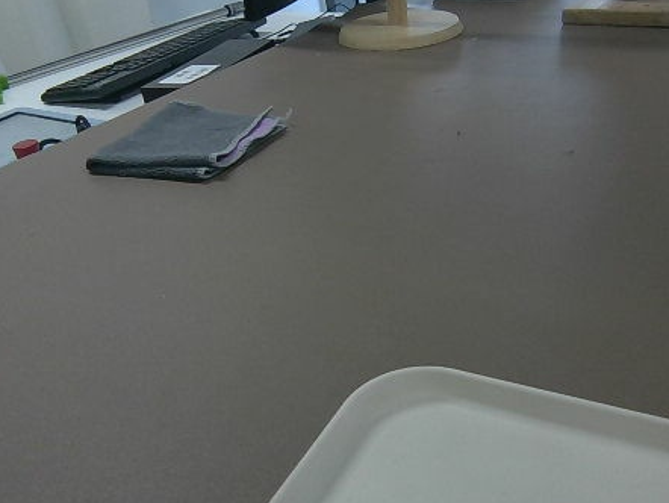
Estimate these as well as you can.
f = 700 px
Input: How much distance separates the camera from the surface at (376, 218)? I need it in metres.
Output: Roughly 0.440 m.
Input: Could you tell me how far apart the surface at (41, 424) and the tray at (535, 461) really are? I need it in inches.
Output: I'd say 8.2 in.
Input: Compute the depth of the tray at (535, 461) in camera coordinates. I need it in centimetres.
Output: That's 25.2 cm.
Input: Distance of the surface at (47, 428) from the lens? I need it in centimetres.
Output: 31.2 cm from the camera.
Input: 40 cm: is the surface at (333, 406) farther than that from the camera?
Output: No.
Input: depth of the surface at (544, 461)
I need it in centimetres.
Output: Somewhere near 25.1 cm.
